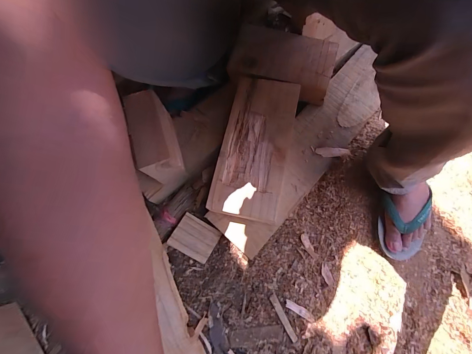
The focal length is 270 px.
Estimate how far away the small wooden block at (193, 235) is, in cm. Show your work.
Edges: (175, 227), (213, 249)
Actual size ≈ 8.5 cm
Size in the image = √((213 − 175)² + (249 − 227)²) = 44 px
Distance from the camera = focal length × actual size / size in the image = 270 × 8.5 / 44 = 52.2 cm
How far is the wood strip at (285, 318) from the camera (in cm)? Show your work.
Edges: (271, 294), (295, 343)
Actual size ≈ 9.9 cm
Size in the image = √((295 − 271)² + (343 − 294)²) = 55 px
Distance from the camera = focal length × actual size / size in the image = 270 × 9.9 / 55 = 48.6 cm
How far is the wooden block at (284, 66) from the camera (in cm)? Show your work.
Edges: (234, 48), (331, 76)
Actual size ≈ 21.3 cm
Size in the image = √((331 − 234)² + (76 − 48)²) = 101 px
Distance from the camera = focal length × actual size / size in the image = 270 × 21.3 / 101 = 56.9 cm
